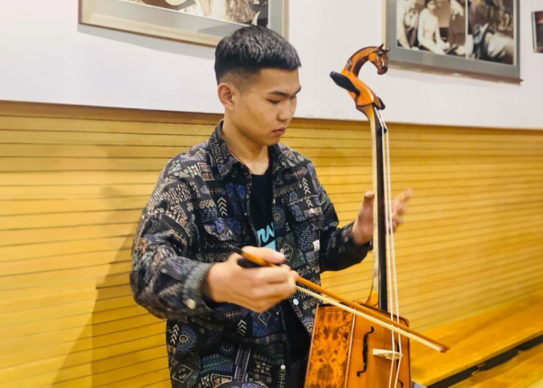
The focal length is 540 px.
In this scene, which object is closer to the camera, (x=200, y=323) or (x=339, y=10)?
(x=200, y=323)

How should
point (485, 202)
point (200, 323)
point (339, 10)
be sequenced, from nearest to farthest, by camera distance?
point (200, 323) < point (339, 10) < point (485, 202)

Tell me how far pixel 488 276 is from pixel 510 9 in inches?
52.6

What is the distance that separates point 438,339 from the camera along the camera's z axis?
235 cm

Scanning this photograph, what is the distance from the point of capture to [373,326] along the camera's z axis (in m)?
1.19

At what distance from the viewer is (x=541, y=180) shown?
304 centimetres

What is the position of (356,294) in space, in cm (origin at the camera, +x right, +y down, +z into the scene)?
(34, 40, 216)

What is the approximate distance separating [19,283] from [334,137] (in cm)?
120

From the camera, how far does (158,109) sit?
1540 millimetres

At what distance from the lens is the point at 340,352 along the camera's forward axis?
1153 mm

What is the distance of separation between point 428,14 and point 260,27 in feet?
4.16

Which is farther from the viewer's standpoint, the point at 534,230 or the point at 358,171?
the point at 534,230

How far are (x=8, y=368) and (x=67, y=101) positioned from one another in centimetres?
69

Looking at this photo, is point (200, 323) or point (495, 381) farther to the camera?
point (495, 381)

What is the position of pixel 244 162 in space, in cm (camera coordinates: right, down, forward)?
(-7, -8, 134)

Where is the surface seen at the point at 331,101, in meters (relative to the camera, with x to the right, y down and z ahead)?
(0.22, -0.34, 1.98)

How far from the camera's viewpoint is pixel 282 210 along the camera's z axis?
1353 millimetres

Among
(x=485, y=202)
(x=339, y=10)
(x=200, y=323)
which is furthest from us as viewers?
(x=485, y=202)

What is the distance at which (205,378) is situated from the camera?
3.91ft

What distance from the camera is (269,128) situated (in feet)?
4.18

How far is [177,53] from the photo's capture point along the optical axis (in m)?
1.58

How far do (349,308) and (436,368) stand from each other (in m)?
1.18

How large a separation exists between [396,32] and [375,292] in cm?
127
